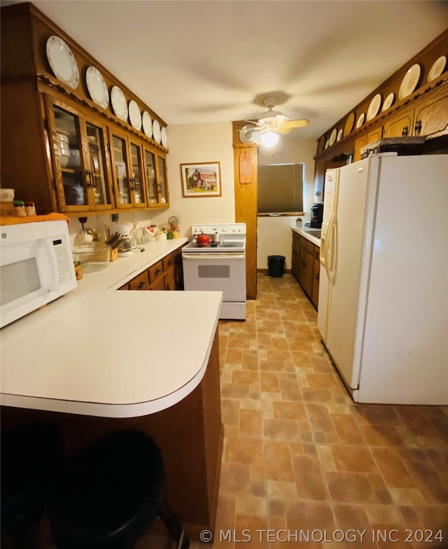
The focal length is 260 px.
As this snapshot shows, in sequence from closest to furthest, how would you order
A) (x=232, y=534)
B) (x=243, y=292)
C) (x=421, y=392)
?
(x=232, y=534) < (x=421, y=392) < (x=243, y=292)

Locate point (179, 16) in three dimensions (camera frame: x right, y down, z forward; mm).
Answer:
(-256, -1490, 1513)

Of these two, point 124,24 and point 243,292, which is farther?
point 243,292

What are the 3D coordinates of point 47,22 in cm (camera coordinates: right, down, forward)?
(-101, -144, 150)

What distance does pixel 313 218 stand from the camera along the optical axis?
4.44 metres

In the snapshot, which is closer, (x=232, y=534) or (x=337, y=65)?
(x=232, y=534)

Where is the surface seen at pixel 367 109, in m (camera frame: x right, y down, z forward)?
(1.49, -1.72, 2.73)

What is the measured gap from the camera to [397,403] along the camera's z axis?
1832mm

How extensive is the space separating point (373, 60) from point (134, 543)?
3.03 metres

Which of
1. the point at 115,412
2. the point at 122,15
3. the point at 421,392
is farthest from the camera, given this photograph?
the point at 421,392

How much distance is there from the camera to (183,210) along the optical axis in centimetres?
374

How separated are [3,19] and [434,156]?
2.47 meters

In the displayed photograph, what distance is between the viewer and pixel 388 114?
2.31m

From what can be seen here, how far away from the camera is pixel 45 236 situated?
4.04 feet

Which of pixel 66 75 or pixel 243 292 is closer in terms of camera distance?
pixel 66 75

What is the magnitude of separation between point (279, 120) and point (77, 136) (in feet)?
6.08

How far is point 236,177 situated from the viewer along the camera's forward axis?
351cm

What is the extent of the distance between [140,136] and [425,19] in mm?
2367

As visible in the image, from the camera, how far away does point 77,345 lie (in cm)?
92

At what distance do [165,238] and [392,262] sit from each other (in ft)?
8.92

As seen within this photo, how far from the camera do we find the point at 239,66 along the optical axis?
6.73 ft

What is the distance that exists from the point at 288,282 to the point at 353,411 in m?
2.86

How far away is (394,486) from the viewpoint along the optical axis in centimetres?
132
